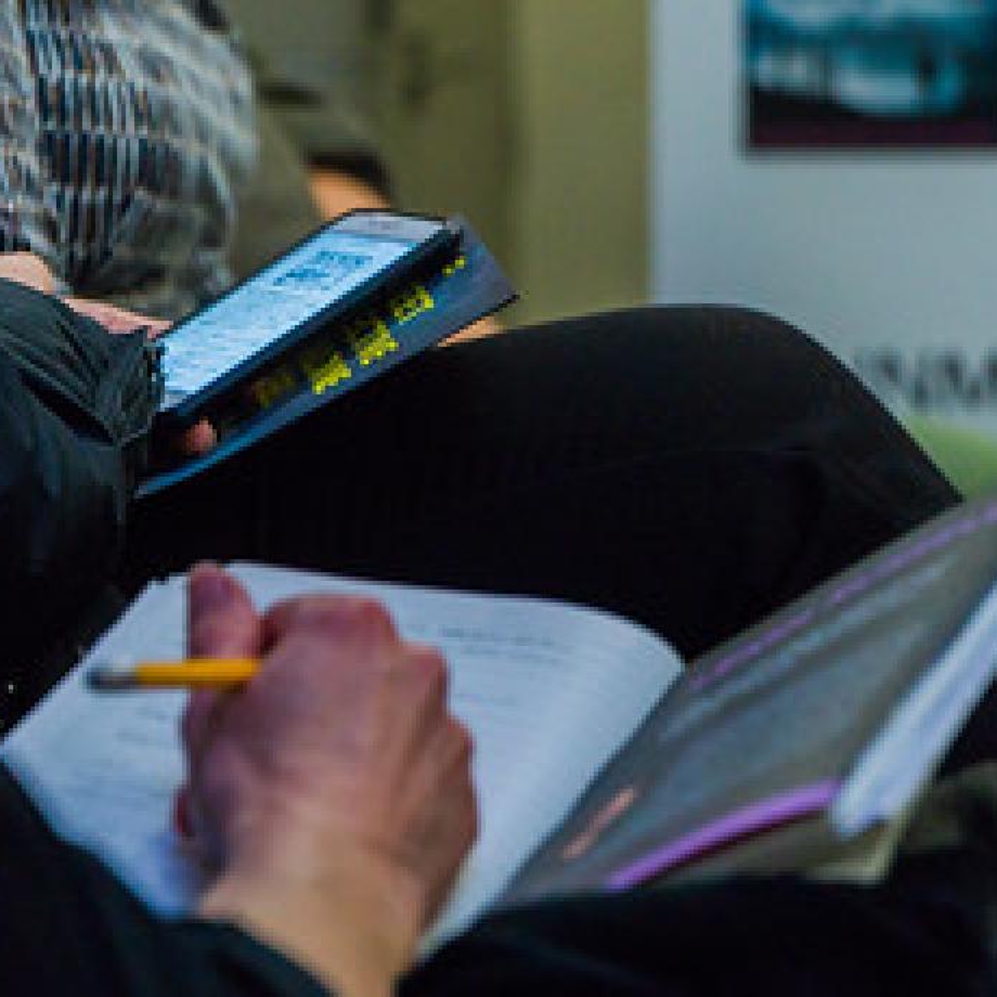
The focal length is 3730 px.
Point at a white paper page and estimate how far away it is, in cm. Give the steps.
Pixel: (500, 694)
Edge pixels: (6, 762), (676, 674)
Span in the image = √((676 - 6)² + (762 - 674)²) = 676 px
Real span ≈ 19.0 cm
Depth = focal length × real span / span in the image = 3730 × 19.0 / 676 = 104.8 cm
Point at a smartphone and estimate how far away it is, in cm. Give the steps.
Pixel: (289, 304)
Edge pixels: (162, 400), (445, 220)
Span in the image = √((445 - 162)² + (400 - 220)²) = 335 px
Real span ≈ 11.9 cm
Depth = focal length × real span / span in the image = 3730 × 11.9 / 335 = 132.5 cm
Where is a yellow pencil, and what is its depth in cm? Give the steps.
Pixel: (174, 674)
Edge pixels: (88, 678), (257, 669)
Span in the image = √((257 - 88)² + (678 - 669)²) = 169 px
Real span ≈ 4.3 cm
Depth = focal length × real span / span in the image = 3730 × 4.3 / 169 = 94.9 cm
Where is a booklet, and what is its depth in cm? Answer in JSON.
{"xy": [633, 717], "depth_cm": 108.8}
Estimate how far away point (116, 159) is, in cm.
156.9
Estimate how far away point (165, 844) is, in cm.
99.2
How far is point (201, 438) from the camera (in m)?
1.289
